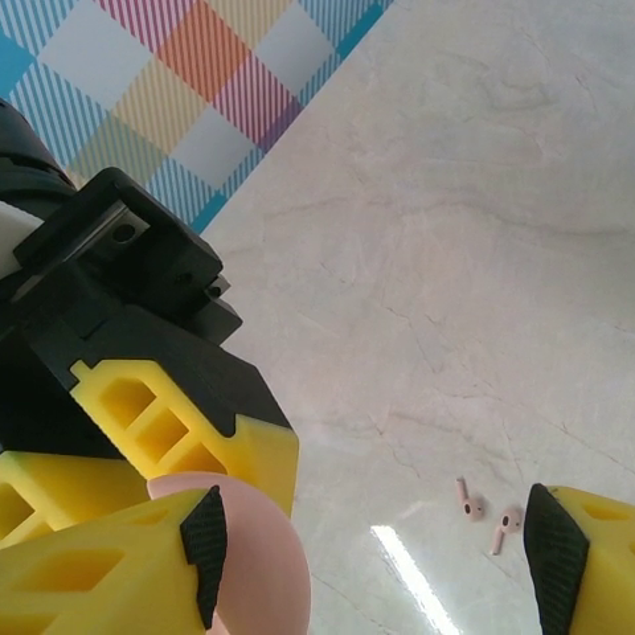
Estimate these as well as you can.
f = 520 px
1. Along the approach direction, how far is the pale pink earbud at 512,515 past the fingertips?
Roughly 18.4 centimeters.
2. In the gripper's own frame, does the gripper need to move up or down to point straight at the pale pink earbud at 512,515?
Down.
